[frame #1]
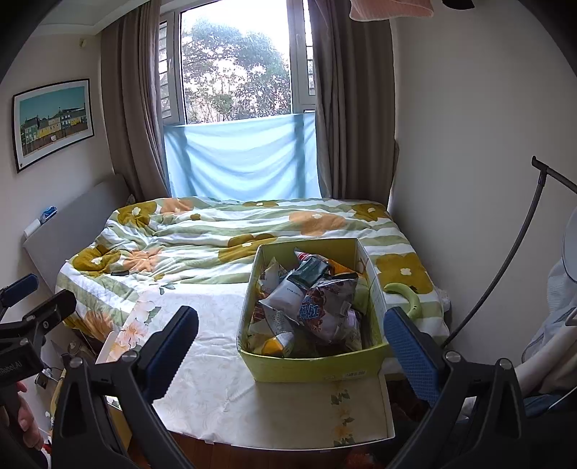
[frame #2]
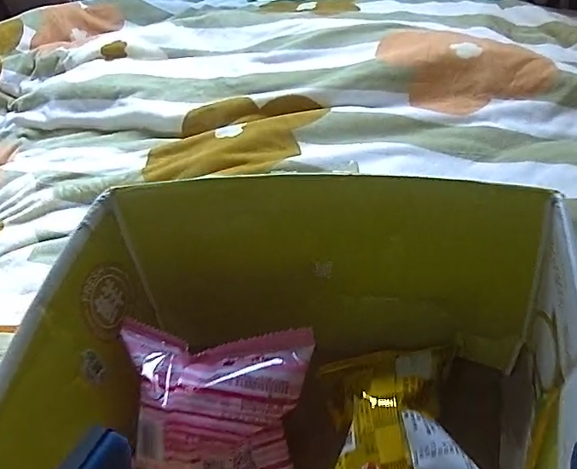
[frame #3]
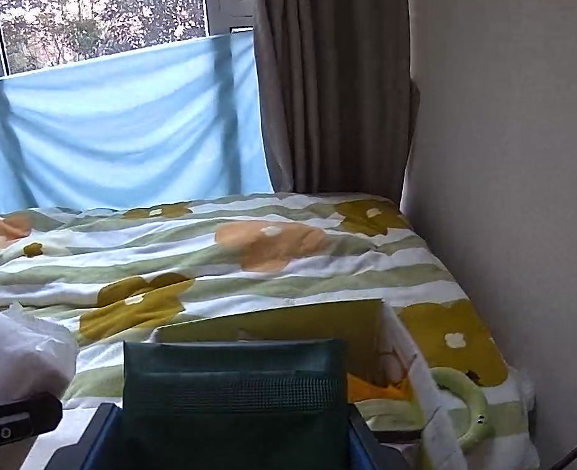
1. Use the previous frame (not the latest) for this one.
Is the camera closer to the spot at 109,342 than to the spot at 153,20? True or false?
true
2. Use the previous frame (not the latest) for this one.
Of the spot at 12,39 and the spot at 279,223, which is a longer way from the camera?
the spot at 12,39
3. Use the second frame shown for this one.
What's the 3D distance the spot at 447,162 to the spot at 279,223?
approx. 0.458 metres
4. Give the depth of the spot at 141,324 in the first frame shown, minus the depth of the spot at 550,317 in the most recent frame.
-0.237 metres
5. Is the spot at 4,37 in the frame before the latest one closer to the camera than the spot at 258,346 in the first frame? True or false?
false
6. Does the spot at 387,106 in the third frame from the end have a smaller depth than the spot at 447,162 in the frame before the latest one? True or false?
false
